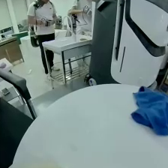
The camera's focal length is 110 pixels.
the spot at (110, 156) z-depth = 17 centimeters
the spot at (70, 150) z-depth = 17 centimeters
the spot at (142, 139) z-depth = 20 centimeters
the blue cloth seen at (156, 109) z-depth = 22 centimeters
